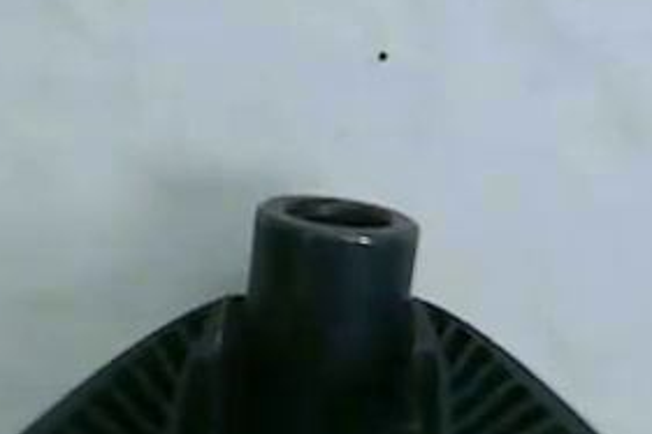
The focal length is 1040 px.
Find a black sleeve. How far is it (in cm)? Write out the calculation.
Location: (321, 360)
Edge pixels: (240, 356), (407, 380)
Apparent size = √((407 - 240)² + (380 - 356)²) = 169 px
Physical size ≈ 1.9 cm
Distance from the camera = focal length × physical size / apparent size = 1040 × 1.9 / 169 = 11.7 cm
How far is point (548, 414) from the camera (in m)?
0.10
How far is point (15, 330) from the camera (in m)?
0.13
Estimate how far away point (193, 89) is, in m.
0.13
